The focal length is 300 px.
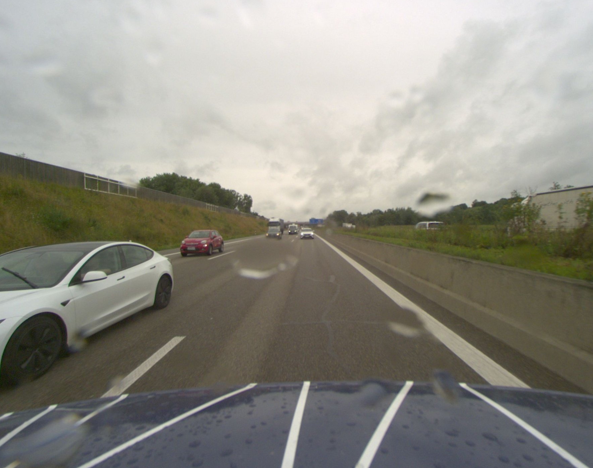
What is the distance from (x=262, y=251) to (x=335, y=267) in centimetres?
1079

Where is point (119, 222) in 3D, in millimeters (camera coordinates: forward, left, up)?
(30923, 17564, 1141)

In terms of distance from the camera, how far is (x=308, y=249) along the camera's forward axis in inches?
853

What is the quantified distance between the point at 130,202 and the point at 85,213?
11458 millimetres

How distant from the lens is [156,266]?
6.32 meters

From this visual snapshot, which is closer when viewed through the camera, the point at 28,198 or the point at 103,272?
the point at 103,272

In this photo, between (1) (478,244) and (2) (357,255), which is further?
(2) (357,255)

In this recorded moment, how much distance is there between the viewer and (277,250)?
2238cm

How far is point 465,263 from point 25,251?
73.6ft

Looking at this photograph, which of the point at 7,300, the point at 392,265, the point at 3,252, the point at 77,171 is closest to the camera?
the point at 7,300

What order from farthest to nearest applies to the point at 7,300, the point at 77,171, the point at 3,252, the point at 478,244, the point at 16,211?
the point at 77,171 > the point at 16,211 > the point at 3,252 > the point at 478,244 > the point at 7,300

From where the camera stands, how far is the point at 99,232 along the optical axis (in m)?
25.8

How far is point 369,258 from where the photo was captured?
12.3m

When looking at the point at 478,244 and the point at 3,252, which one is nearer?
the point at 478,244

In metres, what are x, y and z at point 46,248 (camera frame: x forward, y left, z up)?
(19.30, 15.31, -0.86)

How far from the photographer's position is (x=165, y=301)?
20.5 ft

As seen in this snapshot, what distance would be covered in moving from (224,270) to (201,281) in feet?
8.05

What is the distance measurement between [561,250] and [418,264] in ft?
8.50

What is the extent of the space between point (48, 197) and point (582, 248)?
1322 inches

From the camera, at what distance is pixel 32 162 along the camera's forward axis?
94.1 ft

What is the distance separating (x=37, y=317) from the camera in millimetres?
3504

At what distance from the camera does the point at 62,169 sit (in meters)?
32.0

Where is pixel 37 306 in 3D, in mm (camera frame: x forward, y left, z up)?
(3682, 3012, -845)
